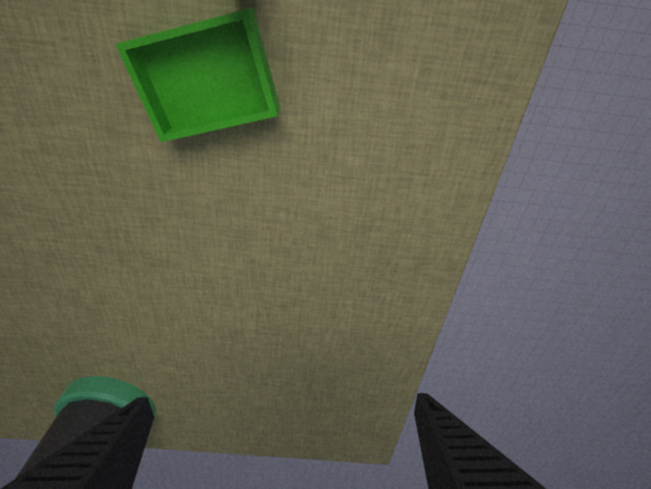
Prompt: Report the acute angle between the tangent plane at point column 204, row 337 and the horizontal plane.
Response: 0°.

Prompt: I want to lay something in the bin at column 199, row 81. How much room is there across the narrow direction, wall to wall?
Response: 0.044 m.

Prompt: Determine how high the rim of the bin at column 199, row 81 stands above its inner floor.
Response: 0.013 m.

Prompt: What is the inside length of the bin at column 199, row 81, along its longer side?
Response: 0.062 m.

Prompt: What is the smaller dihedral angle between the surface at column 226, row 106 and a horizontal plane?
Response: 0°.

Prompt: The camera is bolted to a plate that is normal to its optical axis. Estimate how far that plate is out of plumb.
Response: 57°.

